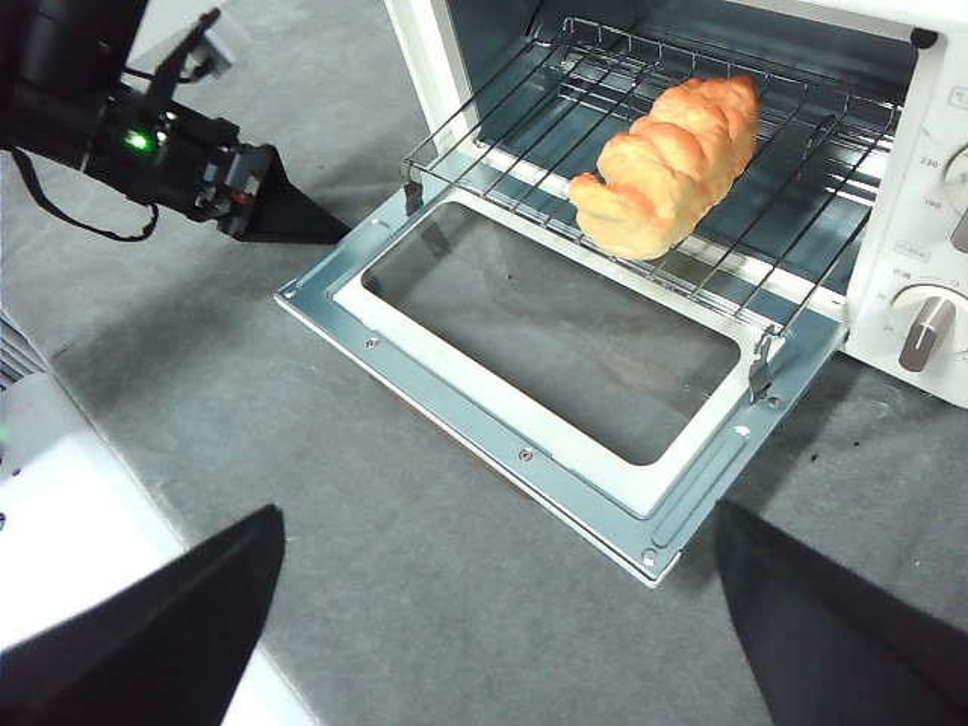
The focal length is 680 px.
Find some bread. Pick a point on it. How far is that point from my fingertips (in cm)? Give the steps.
Where the fingertips would meet: at (501, 524), depth ≈ 12.3 cm
Bread: at (681, 158), depth ≈ 32.5 cm
Forward = object depth − fingertip depth = 32.5 − 12.3 = 20.2 cm
Right of the fingertips ≈ 8.7 cm
Down from the fingertips ≈ -12.6 cm
Distance = √(forward² + right² + down²) = √(20.2² + 8.7² + (-12.6)²) = 25.3 cm
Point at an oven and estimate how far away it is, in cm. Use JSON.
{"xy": [620, 384], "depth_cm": 40.1}
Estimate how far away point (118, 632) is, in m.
0.080
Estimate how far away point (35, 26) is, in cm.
35.7
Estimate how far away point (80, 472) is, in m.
0.444
